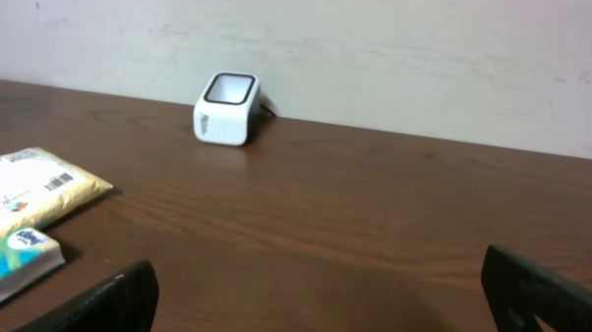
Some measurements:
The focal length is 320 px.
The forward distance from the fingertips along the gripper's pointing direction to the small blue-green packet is 5.4 inches.
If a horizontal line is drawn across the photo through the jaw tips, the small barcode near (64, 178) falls above it.
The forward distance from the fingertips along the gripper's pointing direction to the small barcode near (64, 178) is 9.4 inches.
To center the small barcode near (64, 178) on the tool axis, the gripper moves 10.8 inches left and 3.4 inches down.
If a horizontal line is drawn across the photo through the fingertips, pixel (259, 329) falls below it.
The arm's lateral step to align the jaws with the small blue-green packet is 9.3 inches left.
